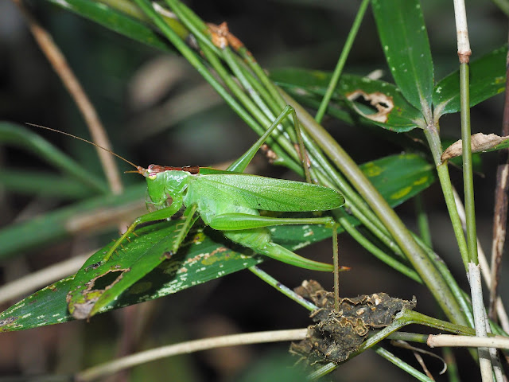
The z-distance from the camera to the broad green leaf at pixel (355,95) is 12 cm.
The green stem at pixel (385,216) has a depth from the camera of 10 cm.
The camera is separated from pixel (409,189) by 12 cm.
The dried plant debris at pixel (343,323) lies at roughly 9 cm from the camera.
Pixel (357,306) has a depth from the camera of 9 cm.
